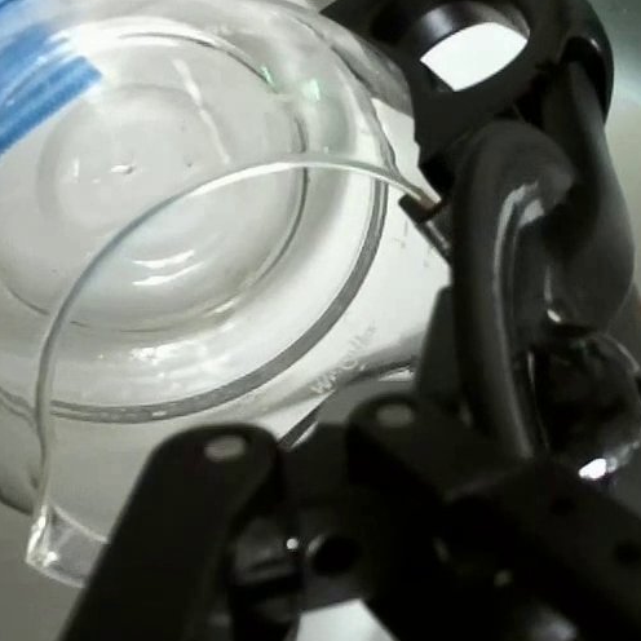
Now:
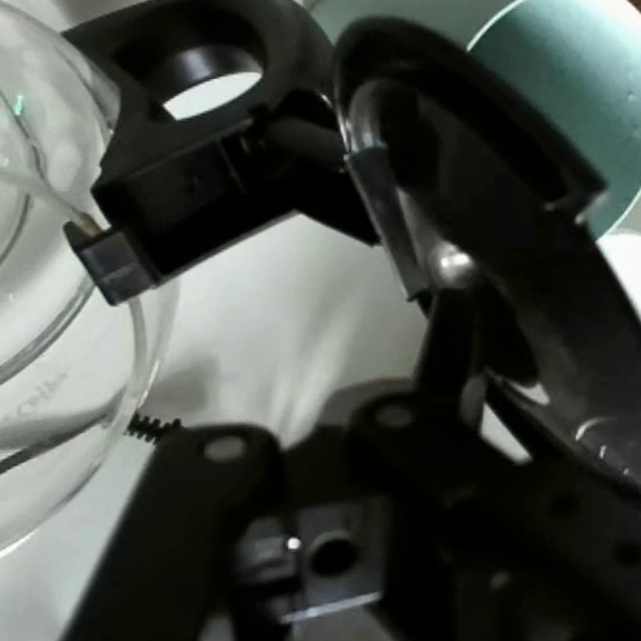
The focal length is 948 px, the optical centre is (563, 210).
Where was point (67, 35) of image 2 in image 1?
[331, 18]
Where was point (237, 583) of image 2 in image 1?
on the gripper
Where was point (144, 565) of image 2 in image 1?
on the gripper
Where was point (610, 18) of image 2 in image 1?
out of view
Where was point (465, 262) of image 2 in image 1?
moved
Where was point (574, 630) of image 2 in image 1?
on the gripper
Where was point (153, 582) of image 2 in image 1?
on the gripper
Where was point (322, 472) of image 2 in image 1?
on the gripper
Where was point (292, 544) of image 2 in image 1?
on the gripper
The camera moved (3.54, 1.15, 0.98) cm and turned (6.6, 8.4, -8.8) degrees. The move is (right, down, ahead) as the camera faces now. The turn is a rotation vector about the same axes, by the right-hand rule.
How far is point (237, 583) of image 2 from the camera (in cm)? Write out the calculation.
In image 1: it moves with the camera, so can't triangulate
Estimated depth: about 9.2 cm
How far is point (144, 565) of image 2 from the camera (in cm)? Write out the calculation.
In image 1: it moves with the camera, so can't triangulate
Estimated depth: about 8.9 cm
